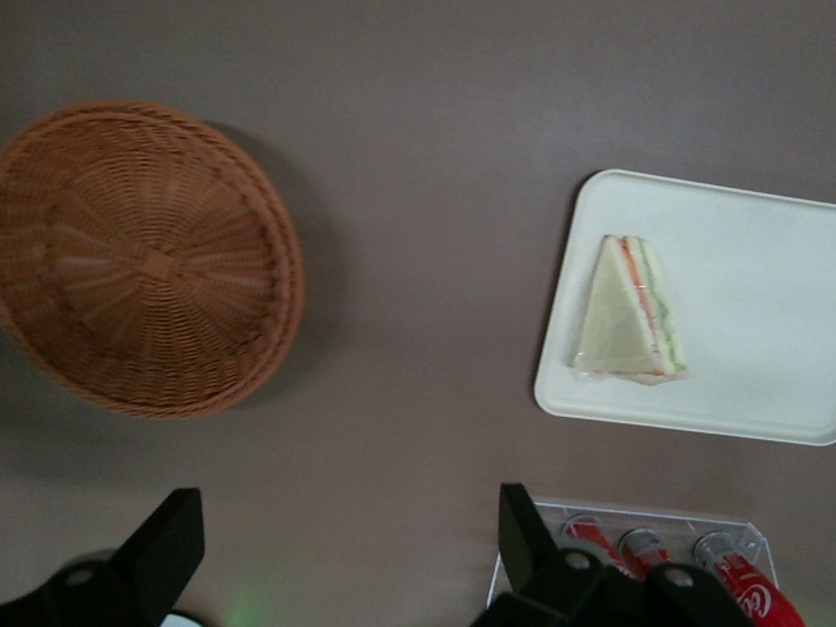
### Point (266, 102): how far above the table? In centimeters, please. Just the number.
0.0

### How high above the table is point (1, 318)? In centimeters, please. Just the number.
5.3

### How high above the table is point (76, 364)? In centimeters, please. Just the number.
3.9

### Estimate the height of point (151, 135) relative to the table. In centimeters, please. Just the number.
3.0

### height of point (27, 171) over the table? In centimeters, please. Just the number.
3.8

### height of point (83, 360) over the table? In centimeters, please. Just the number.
3.4

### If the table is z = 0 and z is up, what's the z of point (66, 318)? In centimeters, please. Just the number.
1.9

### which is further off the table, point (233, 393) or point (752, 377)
point (233, 393)

